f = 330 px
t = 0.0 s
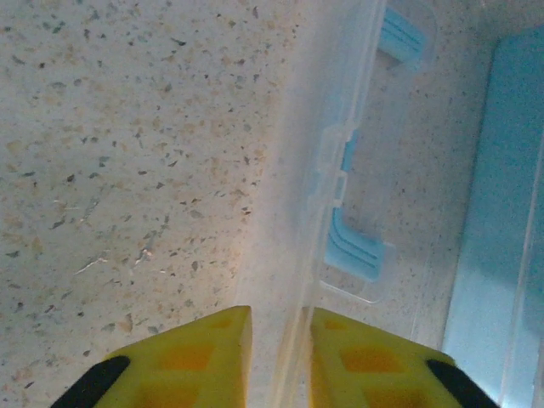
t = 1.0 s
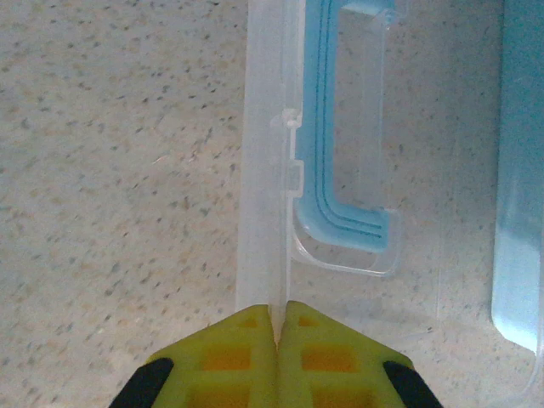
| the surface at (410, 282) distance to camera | 195 mm |
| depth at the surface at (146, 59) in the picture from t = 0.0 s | 109 mm |
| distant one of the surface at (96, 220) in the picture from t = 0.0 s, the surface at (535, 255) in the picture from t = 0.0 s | the surface at (535, 255) in the picture from t = 0.0 s |
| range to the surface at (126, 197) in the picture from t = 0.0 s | 108 mm |
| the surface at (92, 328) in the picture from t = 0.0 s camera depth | 104 mm |
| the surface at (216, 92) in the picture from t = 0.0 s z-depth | 123 mm |
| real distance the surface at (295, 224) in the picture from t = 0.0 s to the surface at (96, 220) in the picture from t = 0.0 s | 78 mm |
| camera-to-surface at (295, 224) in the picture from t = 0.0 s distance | 145 mm |
